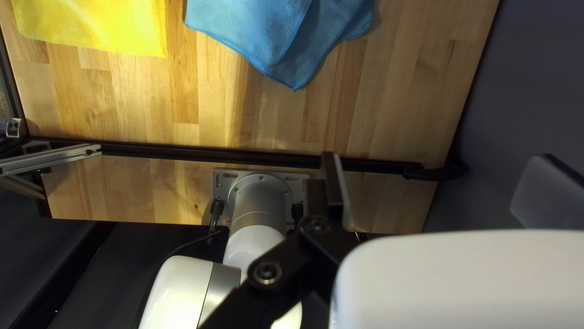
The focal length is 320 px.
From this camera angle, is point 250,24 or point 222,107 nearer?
point 250,24

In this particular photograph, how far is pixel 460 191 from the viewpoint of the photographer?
0.58 m

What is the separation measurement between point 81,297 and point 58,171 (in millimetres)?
403

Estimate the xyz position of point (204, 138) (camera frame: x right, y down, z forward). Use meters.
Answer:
(-0.157, -0.054, 0.579)

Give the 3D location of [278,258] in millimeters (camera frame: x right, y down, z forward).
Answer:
(-4, 27, 97)

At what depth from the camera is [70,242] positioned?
89.2cm

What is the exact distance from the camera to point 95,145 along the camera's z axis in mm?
549

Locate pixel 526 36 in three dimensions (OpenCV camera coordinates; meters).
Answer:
(0.334, -0.188, 0.458)

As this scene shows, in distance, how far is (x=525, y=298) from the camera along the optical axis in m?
0.06

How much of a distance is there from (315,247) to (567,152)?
17.19 inches

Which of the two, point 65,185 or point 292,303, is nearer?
point 292,303

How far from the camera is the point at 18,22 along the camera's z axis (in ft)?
1.56

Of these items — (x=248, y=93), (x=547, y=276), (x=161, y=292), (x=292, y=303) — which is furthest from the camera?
(x=248, y=93)

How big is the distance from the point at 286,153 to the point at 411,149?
24.0cm

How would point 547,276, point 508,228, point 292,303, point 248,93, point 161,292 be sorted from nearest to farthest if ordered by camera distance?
point 547,276 → point 292,303 → point 161,292 → point 508,228 → point 248,93

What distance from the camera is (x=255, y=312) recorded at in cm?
8.5

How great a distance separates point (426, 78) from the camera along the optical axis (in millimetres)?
565

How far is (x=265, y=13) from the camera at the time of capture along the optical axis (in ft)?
1.55

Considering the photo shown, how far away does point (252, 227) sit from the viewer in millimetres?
463

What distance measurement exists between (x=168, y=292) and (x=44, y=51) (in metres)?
0.44

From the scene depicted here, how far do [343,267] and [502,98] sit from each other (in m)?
0.55

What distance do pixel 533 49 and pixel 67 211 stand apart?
0.83 m
